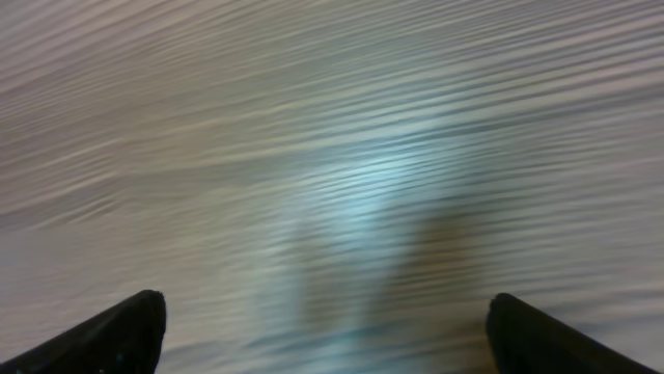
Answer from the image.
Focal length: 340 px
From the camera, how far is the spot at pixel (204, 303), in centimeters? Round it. 18
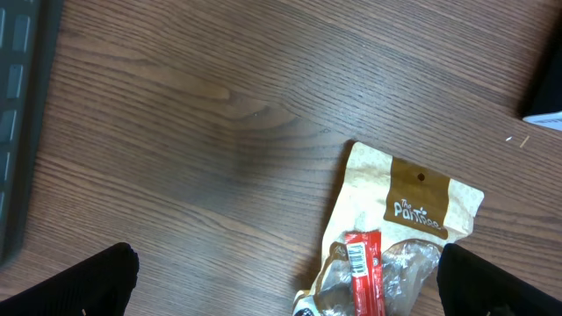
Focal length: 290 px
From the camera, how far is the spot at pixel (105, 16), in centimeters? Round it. 26
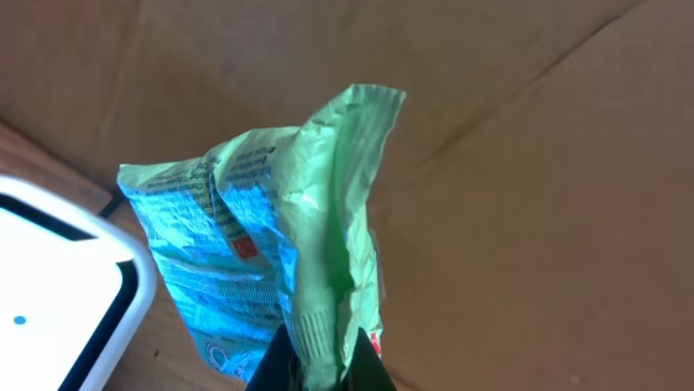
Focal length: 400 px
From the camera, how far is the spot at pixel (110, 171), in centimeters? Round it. 25
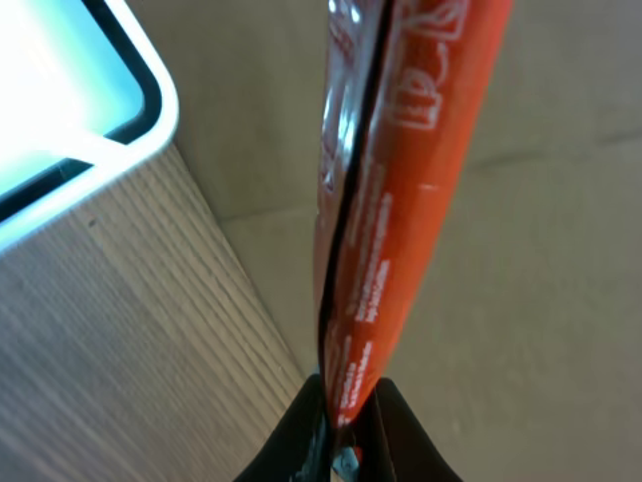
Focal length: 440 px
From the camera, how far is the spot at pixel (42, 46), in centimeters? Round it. 15
